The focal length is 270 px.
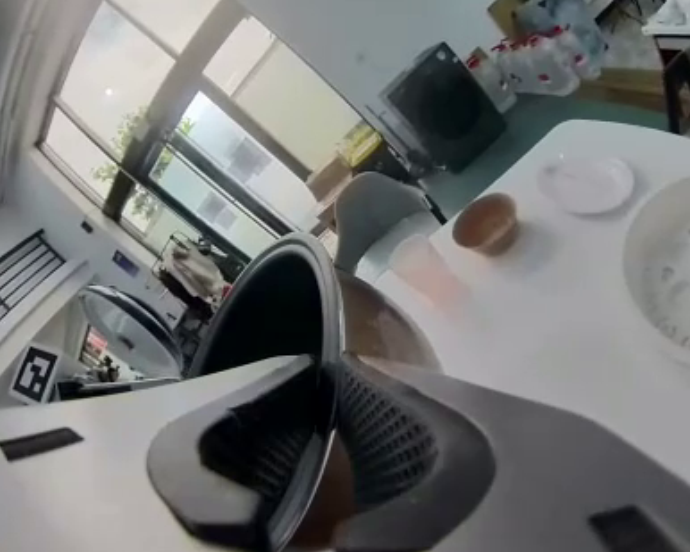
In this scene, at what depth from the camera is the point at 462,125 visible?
6.260 feet

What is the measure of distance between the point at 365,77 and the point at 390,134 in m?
0.707

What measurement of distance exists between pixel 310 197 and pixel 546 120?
113.06 inches

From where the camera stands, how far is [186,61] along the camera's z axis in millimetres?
2420

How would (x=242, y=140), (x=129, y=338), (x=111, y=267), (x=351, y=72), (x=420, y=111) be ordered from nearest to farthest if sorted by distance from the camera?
(x=129, y=338)
(x=420, y=111)
(x=351, y=72)
(x=242, y=140)
(x=111, y=267)

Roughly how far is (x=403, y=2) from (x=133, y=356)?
3.482 m

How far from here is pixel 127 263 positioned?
13.166 ft

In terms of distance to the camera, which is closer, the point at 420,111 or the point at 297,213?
the point at 420,111

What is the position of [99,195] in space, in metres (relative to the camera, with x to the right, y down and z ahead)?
(-4.302, -1.240, 3.561)

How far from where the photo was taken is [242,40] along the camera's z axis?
2.341 meters

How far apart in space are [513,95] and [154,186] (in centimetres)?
481.4

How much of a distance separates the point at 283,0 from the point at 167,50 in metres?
1.705

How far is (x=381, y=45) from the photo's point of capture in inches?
87.52

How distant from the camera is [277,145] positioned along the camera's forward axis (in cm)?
314.7

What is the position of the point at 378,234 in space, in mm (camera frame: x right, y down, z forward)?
(160, -193, 1284)

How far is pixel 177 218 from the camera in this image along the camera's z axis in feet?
12.485

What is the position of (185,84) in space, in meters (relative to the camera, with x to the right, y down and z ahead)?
(-2.063, -2.394, 2.600)

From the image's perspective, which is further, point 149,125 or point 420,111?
point 149,125

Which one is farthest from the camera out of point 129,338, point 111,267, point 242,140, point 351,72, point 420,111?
point 111,267

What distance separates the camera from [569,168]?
0.395 metres

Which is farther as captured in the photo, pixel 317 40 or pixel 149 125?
pixel 149 125

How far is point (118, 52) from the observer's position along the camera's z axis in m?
2.231

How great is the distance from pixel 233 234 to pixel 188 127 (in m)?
1.723
